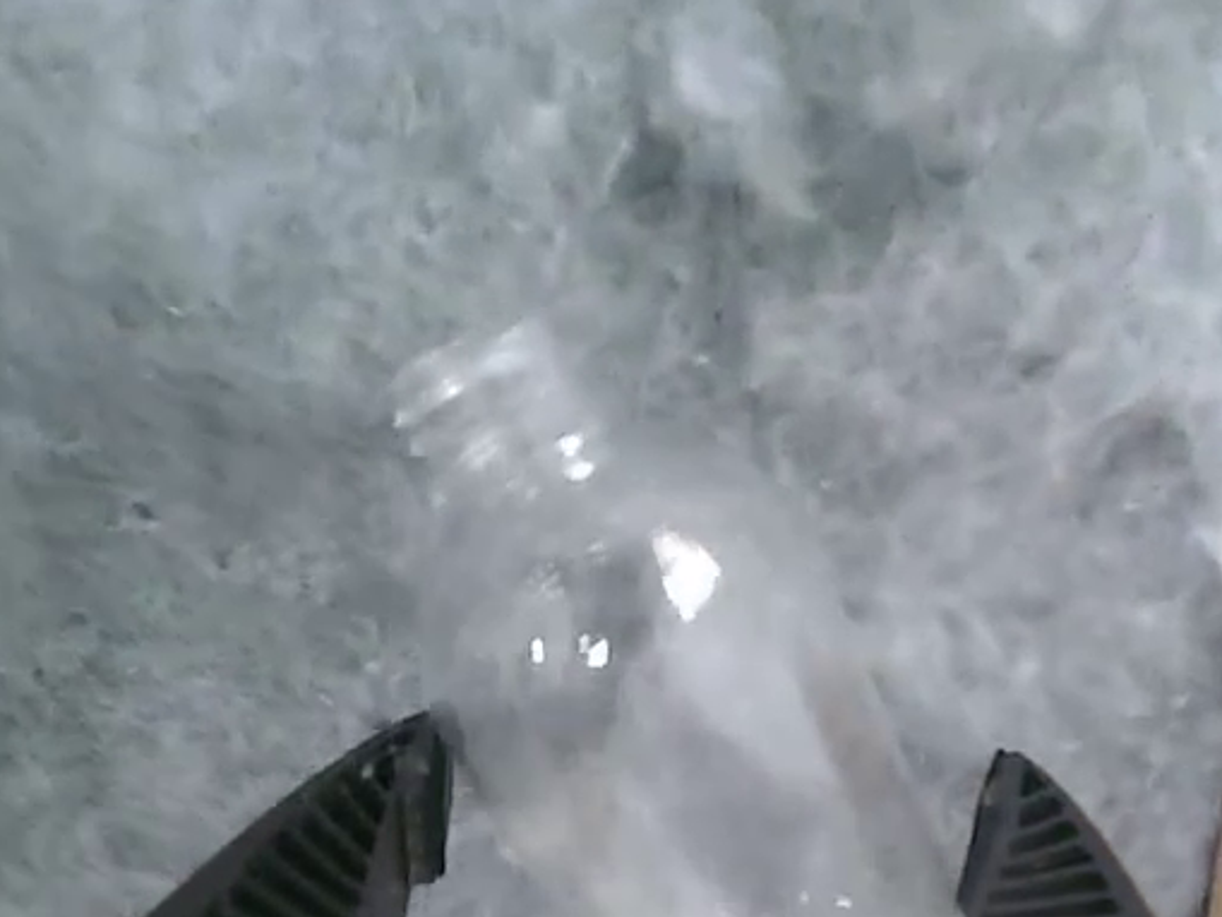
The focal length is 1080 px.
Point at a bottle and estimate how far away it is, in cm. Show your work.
Pixel: (649, 678)
Edges: (490, 815), (858, 668)
Span in the image = √((858 − 490)² + (815 − 668)²) = 396 px
Actual span ≈ 5.0 cm
Depth = focal length × actual span / span in the image = 1080 × 5.0 / 396 = 13.6 cm
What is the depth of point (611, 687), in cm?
13.0
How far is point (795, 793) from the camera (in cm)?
13.4
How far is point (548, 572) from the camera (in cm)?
13.2
